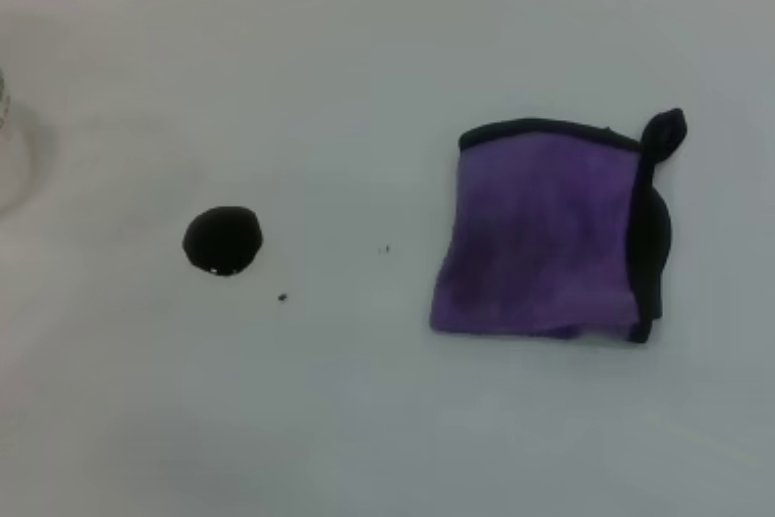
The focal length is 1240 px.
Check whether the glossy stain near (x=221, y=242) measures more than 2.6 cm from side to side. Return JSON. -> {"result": true}
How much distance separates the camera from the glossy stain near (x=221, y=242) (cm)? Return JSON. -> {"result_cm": 61.0}
